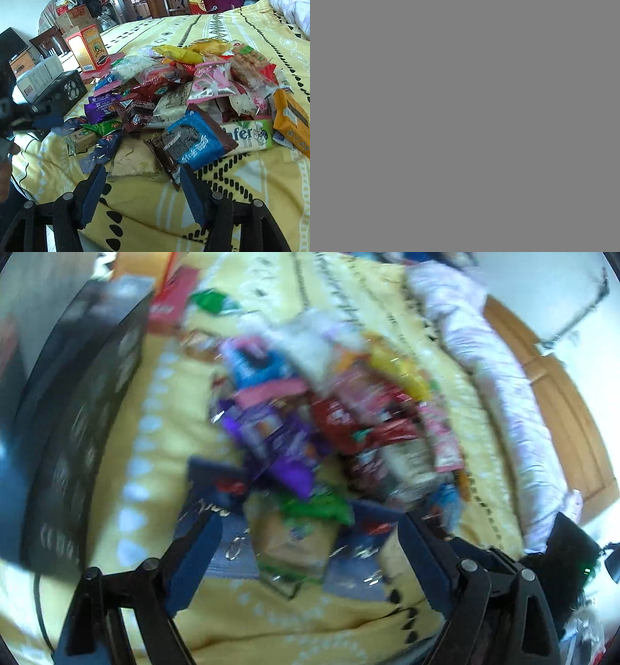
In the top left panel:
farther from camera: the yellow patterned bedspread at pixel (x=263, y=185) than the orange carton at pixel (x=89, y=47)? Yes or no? No.
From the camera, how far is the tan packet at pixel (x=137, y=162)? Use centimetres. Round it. 16 cm.
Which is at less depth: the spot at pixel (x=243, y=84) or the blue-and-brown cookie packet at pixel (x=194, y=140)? The blue-and-brown cookie packet at pixel (x=194, y=140).
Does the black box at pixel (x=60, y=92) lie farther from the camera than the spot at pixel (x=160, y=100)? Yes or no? Yes.
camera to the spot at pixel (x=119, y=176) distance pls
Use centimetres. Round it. 16 cm.
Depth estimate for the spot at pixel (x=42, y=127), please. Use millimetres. 202 mm.
